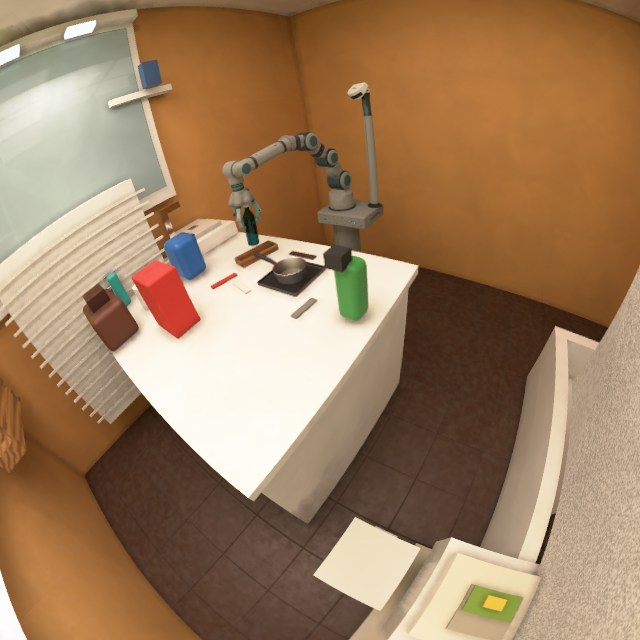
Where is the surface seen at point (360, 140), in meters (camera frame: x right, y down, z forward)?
(0.359, -1.591, 2.139)

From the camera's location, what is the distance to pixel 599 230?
133.4 centimetres

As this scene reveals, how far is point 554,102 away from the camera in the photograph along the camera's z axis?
102.4 centimetres

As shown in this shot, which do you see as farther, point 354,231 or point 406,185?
point 406,185

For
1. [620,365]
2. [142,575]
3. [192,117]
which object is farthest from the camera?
[192,117]

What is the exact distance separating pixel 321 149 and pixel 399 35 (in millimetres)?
1382

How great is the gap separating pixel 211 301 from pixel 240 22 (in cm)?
220.2

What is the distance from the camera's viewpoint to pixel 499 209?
6.006 feet

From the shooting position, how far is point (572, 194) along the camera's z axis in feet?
4.432

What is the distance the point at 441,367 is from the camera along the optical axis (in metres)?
1.754

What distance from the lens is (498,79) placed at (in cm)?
117.0

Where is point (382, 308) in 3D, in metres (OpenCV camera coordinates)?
(0.220, -0.040, 0.977)

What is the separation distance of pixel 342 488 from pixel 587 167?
2.663 meters

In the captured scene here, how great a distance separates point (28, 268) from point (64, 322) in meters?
0.346

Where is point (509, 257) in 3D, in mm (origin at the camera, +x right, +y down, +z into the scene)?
(1635, -539, 2017)

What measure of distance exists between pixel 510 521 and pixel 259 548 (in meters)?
1.174

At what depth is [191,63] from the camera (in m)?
1.175

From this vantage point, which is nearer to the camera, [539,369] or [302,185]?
[539,369]

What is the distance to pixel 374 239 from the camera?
2.774m

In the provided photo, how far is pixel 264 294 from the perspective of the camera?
114.1 centimetres

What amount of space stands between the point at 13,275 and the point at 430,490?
229.1 centimetres

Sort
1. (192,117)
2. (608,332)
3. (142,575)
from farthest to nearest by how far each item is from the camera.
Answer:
1. (192,117)
2. (142,575)
3. (608,332)
